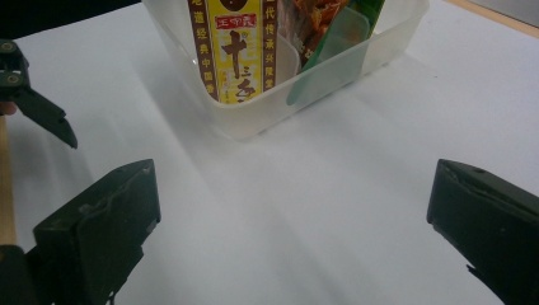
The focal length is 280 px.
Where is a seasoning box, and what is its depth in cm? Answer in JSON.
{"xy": [234, 23], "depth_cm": 18.8}
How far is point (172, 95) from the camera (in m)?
0.28
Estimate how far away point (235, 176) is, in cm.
21.7
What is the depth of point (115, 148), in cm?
24.2
